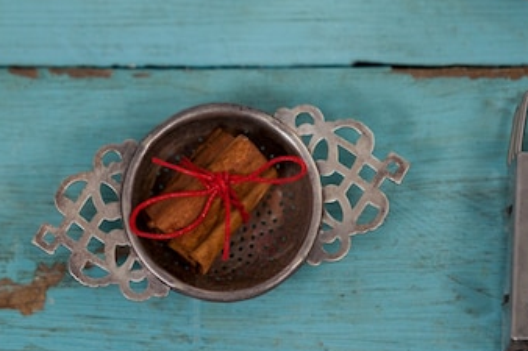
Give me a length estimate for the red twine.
2.4 inches, roughly.
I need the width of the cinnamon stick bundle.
That'd be about 1.0 inches.
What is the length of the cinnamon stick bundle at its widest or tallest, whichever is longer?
Best guess, 1.8 inches.
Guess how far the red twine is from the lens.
It's about 22.9 inches away.
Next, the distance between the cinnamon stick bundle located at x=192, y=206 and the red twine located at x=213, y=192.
About 0.4 inches, straight-line.
